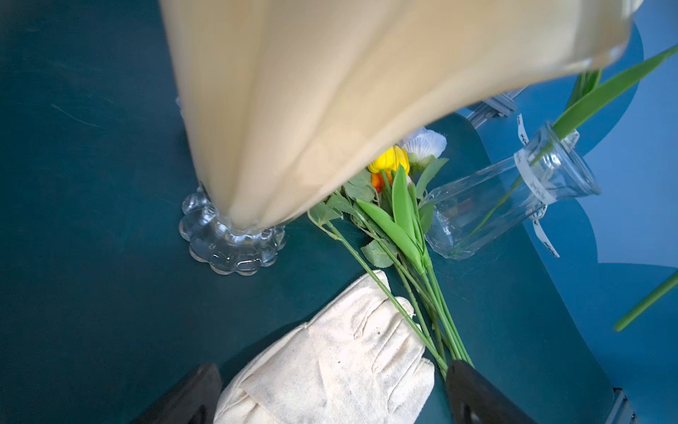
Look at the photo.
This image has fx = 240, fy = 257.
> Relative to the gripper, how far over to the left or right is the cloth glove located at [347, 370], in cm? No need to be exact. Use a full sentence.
With respect to the gripper tips, the lateral displacement of the cloth glove is 1cm to the right.
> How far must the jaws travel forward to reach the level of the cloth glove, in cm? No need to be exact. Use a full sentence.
The remaining forward travel before the fingers are even with the cloth glove is 7cm.
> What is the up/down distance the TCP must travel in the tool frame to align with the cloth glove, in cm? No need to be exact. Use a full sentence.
In the gripper's frame, the cloth glove sits relative to its pointing line, up or down, at 12cm down.
